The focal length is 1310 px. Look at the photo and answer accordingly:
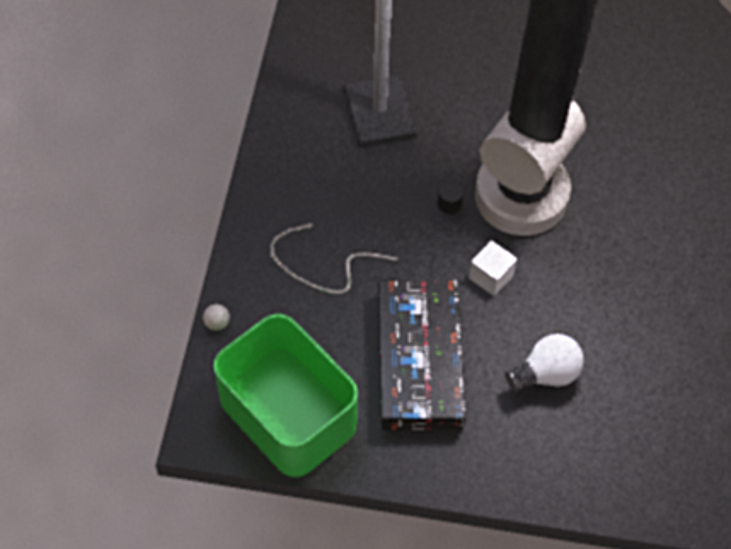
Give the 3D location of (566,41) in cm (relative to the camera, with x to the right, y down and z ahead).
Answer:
(19.8, -22.9, 129.3)

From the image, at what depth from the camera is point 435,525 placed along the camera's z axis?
86.90 inches

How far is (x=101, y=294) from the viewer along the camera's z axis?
7.987ft

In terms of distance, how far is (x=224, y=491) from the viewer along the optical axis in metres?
2.233

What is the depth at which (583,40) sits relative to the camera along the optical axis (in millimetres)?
1306

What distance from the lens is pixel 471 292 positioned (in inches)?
59.55

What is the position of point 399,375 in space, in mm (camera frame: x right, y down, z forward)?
(37, 110, 1419)

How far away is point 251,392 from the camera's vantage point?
4.717 ft

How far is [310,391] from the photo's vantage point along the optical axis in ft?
4.724

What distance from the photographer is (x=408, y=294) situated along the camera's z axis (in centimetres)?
147.2

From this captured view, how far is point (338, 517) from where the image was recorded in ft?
7.259
